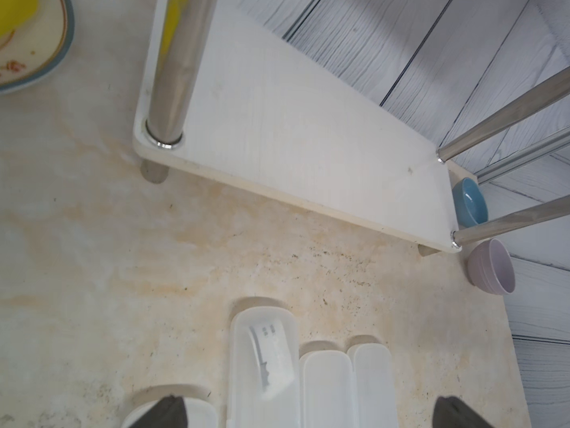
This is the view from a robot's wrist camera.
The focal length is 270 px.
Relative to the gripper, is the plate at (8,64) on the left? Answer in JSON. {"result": true}
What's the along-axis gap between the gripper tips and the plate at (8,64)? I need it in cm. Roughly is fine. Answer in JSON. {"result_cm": 19}
